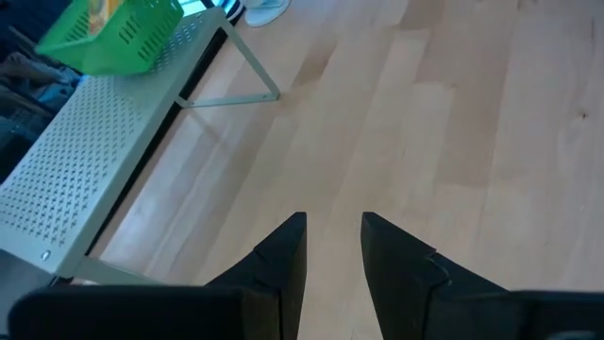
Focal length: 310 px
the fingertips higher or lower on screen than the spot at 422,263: higher
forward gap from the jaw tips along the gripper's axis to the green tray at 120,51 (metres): 0.247
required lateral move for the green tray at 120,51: left
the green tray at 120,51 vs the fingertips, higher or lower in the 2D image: higher
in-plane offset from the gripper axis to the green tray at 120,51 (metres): 0.206 left / 0.067 up
